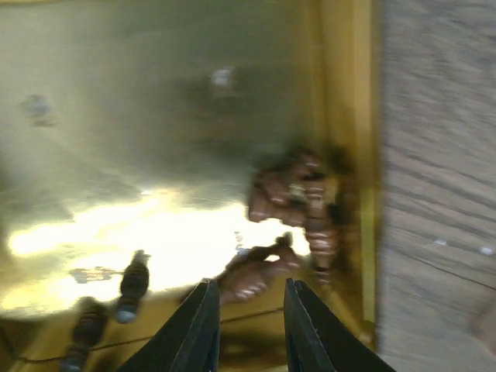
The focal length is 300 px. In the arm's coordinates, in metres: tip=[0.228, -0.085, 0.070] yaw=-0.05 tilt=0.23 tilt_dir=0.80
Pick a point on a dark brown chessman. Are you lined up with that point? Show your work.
Dark brown chessman: pixel (88, 331)
Where the gripper would land: (233, 227)
Error right in the image ≈ -0.073 m
Error up in the image ≈ -0.046 m
Image right, in the arm's axes = (cos(yaw), sin(yaw)) = (cos(-0.05), sin(-0.05)) = (0.999, -0.050)
Image up, in the arm's axes = (-sin(yaw), cos(yaw)) = (0.050, 0.999)
Move = error right × image right + error up × image up = -0.073 × (0.999, -0.050) + (-0.046) × (0.050, 0.999) = (-0.075, -0.042) m
New position = tip + move = (0.228, -0.085) + (-0.075, -0.042) = (0.153, -0.127) m
Distance to move = √((-0.075)² + (-0.042)²) = 0.086 m
Lined up (within 0.02 m)? 0.086 ≥ 0.02, so no
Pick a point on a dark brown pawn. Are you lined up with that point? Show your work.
Dark brown pawn: pixel (262, 209)
Where the gripper would land: (233, 227)
Error right in the image ≈ 0.011 m
Error up in the image ≈ 0.013 m
Image right, in the arm's axes = (cos(yaw), sin(yaw)) = (cos(-0.05), sin(-0.05)) = (0.999, -0.050)
Image up, in the arm's axes = (-sin(yaw), cos(yaw)) = (0.050, 0.999)
Move = error right × image right + error up × image up = 0.011 × (0.999, -0.050) + 0.013 × (0.050, 0.999) = (0.012, 0.012) m
New position = tip + move = (0.228, -0.085) + (0.012, 0.012) = (0.240, -0.073) m
Distance to move = √(0.012² + 0.012²) = 0.017 m
Lined up (within 0.02 m)? 0.017 < 0.02, so yes
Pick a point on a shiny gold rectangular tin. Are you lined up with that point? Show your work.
Shiny gold rectangular tin: pixel (128, 155)
Where the gripper would land: (233, 227)
Error right in the image ≈ -0.047 m
Error up in the image ≈ 0.038 m
Image right, in the arm's axes = (cos(yaw), sin(yaw)) = (cos(-0.05), sin(-0.05)) = (0.999, -0.050)
Image up, in the arm's axes = (-sin(yaw), cos(yaw)) = (0.050, 0.999)
Move = error right × image right + error up × image up = -0.047 × (0.999, -0.050) + 0.038 × (0.050, 0.999) = (-0.045, 0.040) m
New position = tip + move = (0.228, -0.085) + (-0.045, 0.040) = (0.183, -0.045) m
Distance to move = √((-0.045)² + 0.040²) = 0.060 m
Lined up (within 0.02 m)? 0.060 ≥ 0.02, so no
